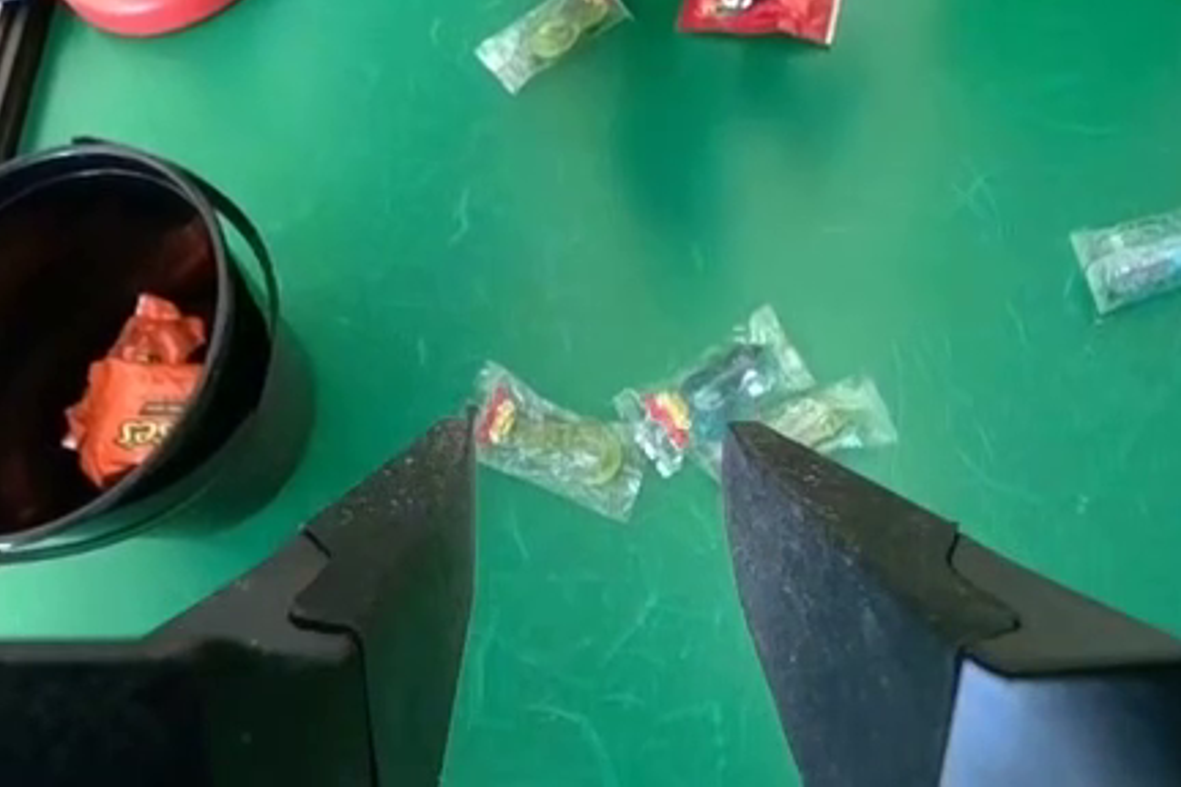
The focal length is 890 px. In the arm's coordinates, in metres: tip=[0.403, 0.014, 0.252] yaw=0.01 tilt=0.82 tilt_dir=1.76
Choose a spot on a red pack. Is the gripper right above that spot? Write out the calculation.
Red pack: at (796, 12)
Where the gripper would land: (678, 641)
Gap right in the picture ≈ 0.078 m
Gap up in the picture ≈ 0.271 m
Picture right, in the arm's axes = (cos(yaw), sin(yaw)) = (cos(0.01), sin(0.01)) = (1.000, 0.010)
Picture up, in the arm's axes = (-sin(yaw), cos(yaw)) = (-0.010, 1.000)
Move = gap right × picture right + gap up × picture up = 0.078 × (1.000, 0.010) + 0.271 × (-0.010, 1.000) = (0.075, 0.272) m
Goal = tip + move = (0.403, 0.014) + (0.075, 0.272) = (0.478, 0.286) m
Length of the move = √(0.075² + 0.272²) = 0.282 m
Lined up (within 0.02 m)? 0.282 ≥ 0.02, so no
